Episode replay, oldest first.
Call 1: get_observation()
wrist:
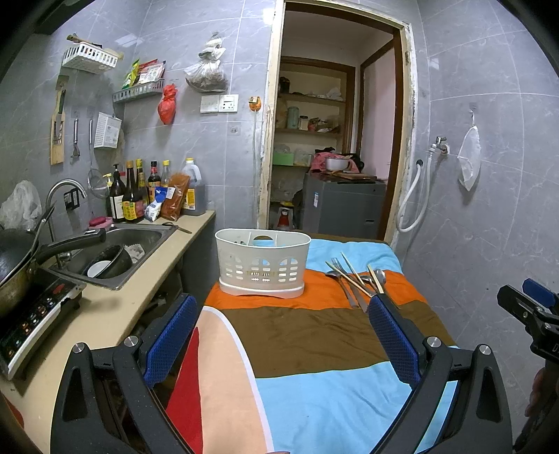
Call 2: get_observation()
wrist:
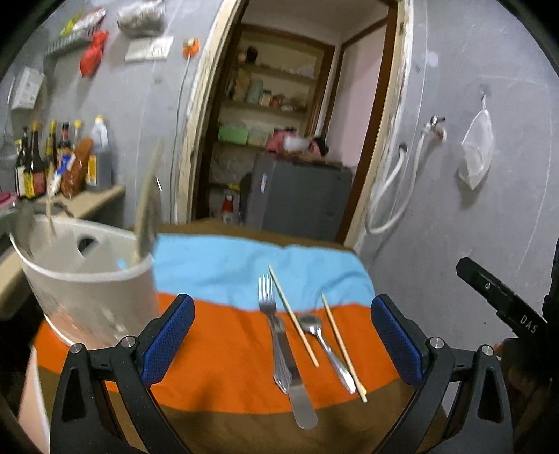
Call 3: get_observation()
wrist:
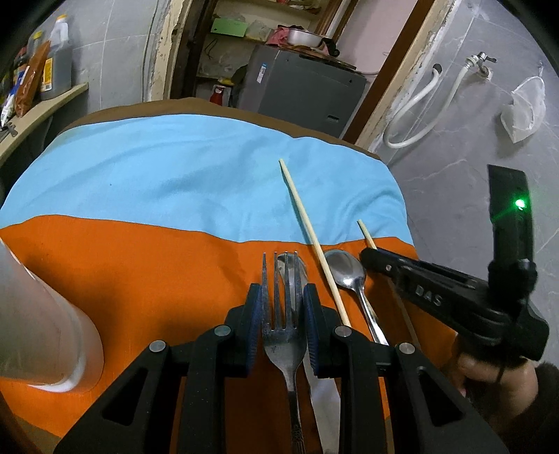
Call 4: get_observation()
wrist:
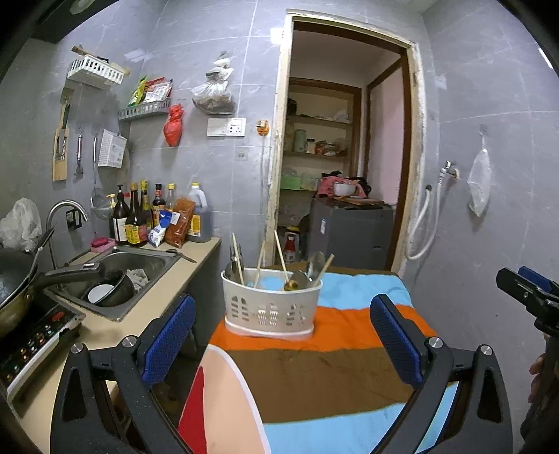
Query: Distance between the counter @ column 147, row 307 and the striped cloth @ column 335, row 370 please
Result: Approximately 17 inches
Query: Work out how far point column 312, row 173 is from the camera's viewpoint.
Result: Approximately 87 inches
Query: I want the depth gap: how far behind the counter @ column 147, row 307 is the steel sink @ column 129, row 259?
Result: Approximately 11 inches
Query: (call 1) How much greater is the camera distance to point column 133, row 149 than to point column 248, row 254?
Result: Approximately 17 inches
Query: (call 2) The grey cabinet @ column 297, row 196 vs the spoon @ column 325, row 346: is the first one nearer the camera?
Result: No
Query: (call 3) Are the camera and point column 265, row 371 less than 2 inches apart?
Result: No
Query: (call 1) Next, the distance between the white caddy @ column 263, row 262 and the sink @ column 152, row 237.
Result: Approximately 23 inches
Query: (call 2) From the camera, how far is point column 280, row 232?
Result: Approximately 48 inches
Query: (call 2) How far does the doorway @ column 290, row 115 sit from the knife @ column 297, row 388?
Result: Approximately 82 inches
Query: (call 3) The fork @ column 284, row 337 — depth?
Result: Approximately 4 inches
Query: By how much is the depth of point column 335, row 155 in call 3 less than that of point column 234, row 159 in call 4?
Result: 25 inches
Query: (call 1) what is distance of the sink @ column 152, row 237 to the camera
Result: Approximately 29 inches
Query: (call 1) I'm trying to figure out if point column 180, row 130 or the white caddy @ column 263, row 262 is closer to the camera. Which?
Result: The white caddy @ column 263, row 262
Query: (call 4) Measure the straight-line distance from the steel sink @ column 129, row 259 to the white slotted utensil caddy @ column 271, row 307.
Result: Approximately 27 inches
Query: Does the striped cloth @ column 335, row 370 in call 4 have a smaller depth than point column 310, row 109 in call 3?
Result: Yes
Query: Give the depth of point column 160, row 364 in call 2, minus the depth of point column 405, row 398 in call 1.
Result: -6 inches
